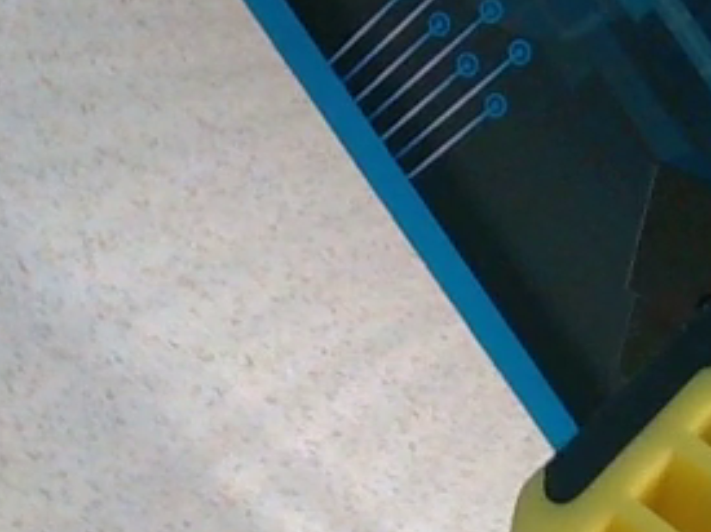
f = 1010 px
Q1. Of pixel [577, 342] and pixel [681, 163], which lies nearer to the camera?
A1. pixel [681, 163]

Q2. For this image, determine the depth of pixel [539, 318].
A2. about 76.5 cm

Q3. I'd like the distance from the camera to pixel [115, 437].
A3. about 48.9 cm

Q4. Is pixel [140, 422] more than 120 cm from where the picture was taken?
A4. no

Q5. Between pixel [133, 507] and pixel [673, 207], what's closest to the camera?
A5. pixel [673, 207]

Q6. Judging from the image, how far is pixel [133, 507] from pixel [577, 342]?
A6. about 39.0 cm

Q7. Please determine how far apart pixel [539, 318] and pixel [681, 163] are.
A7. about 63.1 cm

